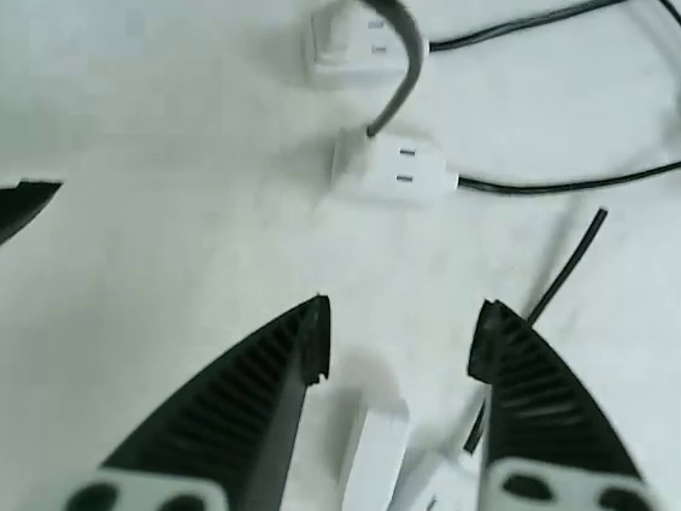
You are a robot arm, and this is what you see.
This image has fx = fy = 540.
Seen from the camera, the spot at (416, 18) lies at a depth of 26.3 cm.
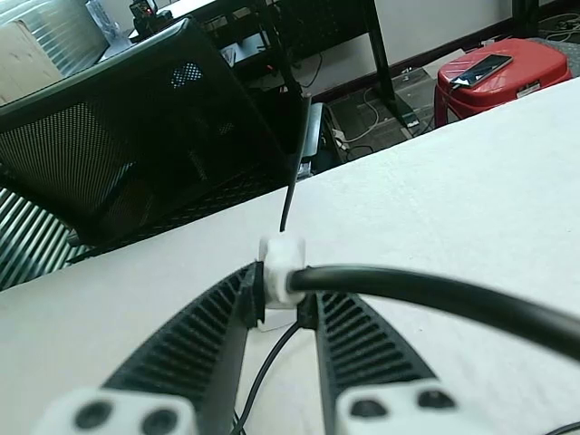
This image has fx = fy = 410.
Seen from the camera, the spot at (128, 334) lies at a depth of 38.8 cm.
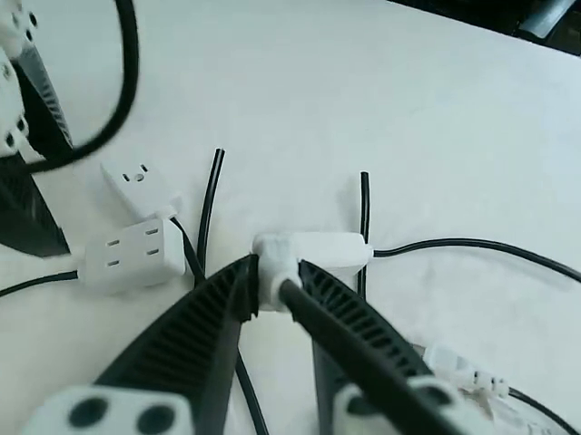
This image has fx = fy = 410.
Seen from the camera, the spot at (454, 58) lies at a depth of 37.3 cm.
